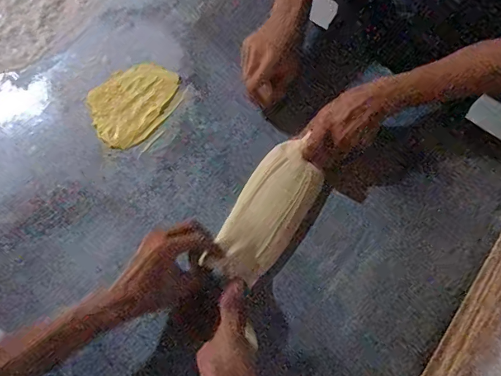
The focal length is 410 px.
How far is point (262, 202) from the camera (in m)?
0.518
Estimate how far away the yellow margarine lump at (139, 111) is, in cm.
58.5
